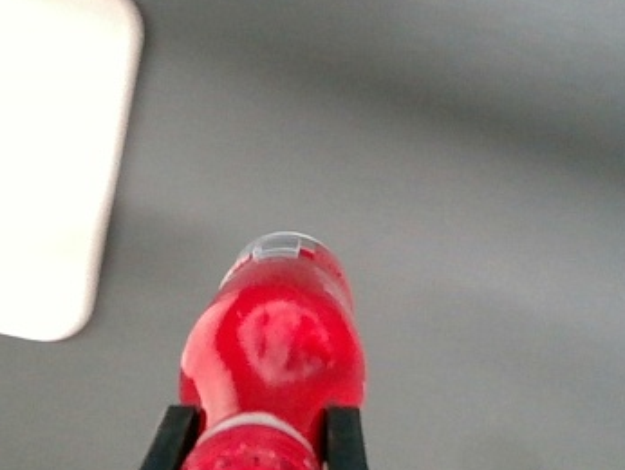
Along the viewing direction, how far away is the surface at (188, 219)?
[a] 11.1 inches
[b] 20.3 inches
b

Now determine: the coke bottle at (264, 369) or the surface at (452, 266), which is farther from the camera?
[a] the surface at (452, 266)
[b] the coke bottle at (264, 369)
a

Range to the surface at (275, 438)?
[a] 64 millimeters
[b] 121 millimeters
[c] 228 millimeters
b

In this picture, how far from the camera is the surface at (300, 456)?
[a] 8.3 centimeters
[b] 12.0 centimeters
b

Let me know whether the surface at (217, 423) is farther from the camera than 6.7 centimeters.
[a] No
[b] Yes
b

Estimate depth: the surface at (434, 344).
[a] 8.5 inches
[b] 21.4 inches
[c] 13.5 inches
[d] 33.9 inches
b

